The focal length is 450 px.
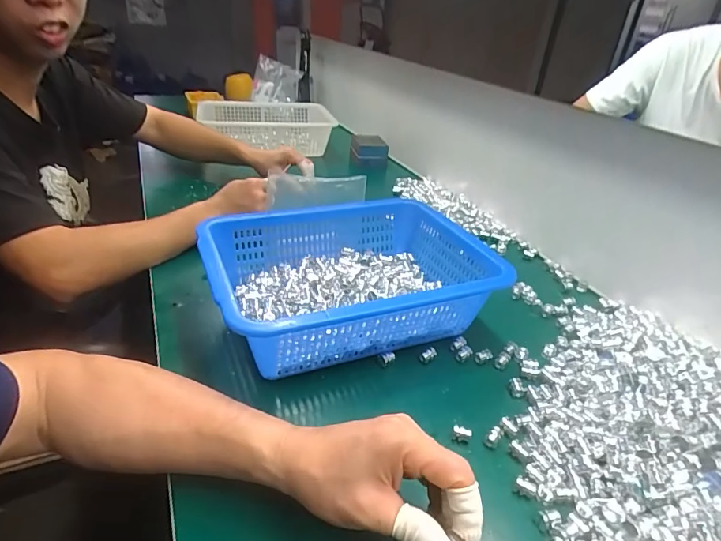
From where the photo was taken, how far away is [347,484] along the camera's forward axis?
0.894 ft

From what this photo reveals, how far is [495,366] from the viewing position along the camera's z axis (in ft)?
1.577

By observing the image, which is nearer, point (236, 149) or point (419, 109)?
point (236, 149)

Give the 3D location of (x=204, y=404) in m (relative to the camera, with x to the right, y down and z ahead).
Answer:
(-0.118, 0.101, 0.334)

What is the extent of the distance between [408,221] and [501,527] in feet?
1.218

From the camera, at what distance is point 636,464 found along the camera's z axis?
0.355 metres

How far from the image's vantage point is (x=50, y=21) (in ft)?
1.653

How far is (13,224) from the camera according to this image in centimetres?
51.3

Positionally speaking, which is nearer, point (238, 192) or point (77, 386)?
point (77, 386)

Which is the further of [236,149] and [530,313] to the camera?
[236,149]

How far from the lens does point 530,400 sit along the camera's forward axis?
43.7 centimetres

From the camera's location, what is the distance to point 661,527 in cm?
31.4

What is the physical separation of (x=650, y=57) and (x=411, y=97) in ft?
2.031

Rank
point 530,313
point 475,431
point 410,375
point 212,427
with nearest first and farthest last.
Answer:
point 212,427, point 475,431, point 410,375, point 530,313

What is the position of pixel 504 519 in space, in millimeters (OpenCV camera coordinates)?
(110, 190, 341)

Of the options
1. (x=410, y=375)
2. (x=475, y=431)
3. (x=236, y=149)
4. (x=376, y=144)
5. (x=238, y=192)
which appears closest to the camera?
(x=475, y=431)

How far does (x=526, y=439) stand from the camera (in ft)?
1.288

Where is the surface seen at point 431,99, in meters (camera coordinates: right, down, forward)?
(0.159, -0.383, 1.022)

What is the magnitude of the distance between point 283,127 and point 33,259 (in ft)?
1.944

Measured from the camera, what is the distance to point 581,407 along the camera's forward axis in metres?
0.424

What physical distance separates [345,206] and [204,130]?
40.7 cm

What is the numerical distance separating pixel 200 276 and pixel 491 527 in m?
0.438

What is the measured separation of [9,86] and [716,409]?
2.778 ft
